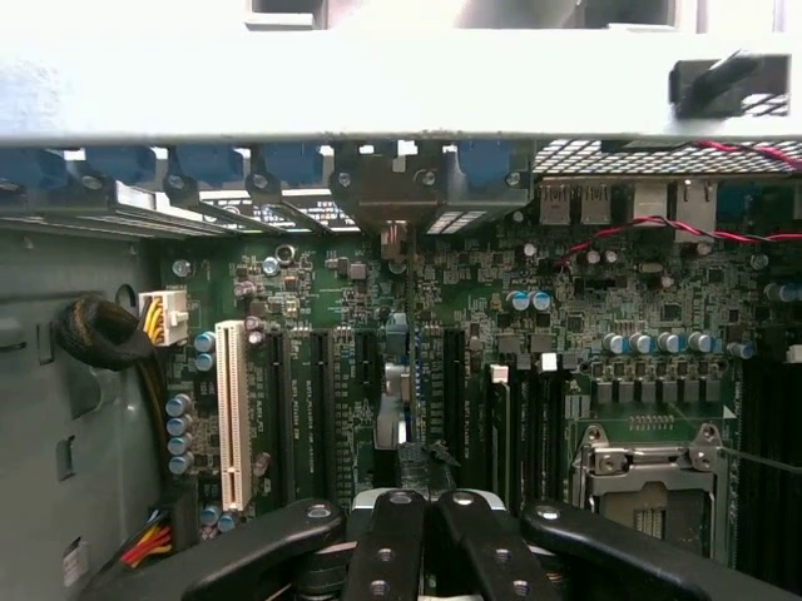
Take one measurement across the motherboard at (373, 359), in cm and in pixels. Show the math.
Actual span ~ 27.3 cm
Endpoints: (169, 349), (742, 378)
Span in pixels = sqrt((742 - 169)**2 + (378 - 349)**2) = 574 px
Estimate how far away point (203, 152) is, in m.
0.104
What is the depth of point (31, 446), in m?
0.158
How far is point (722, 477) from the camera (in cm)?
23.6
